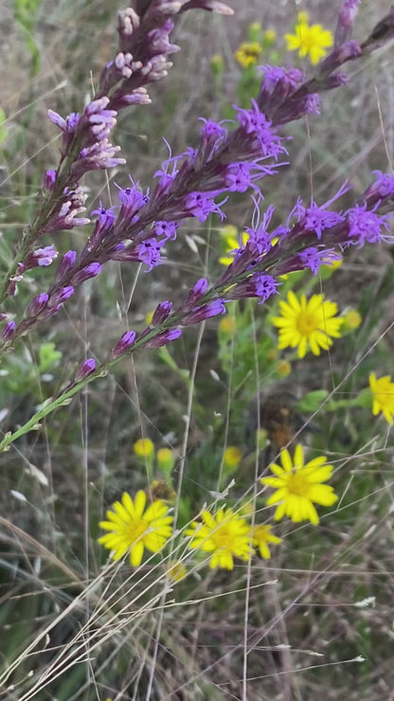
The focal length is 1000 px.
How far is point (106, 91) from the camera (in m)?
0.217
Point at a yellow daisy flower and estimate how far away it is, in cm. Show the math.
Location: (299, 486)
Opposite edges: (298, 443), (300, 520)
Span in pixels = sqrt((300 - 298)^2 + (520 - 443)^2) = 77 px
Physical span: about 2.5 cm
Distance = focal length * physical span / span in pixels = 1000 * 2.5 / 77 = 32.5 cm
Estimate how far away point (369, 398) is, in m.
0.349
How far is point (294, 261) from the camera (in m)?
0.237
